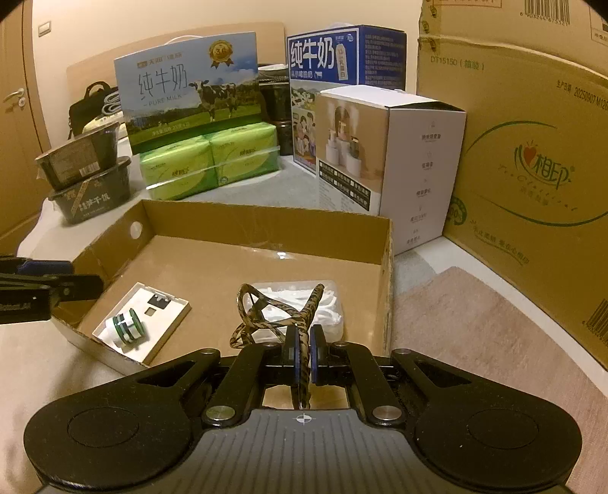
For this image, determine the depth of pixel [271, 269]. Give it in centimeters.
31.9 centimeters
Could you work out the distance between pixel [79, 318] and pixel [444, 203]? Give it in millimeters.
471 millimeters
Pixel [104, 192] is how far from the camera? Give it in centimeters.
44.9 centimeters
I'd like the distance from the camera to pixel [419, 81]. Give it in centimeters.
29.2 centimeters
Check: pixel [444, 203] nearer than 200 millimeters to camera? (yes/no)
no
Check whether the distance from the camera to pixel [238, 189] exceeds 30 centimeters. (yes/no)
yes
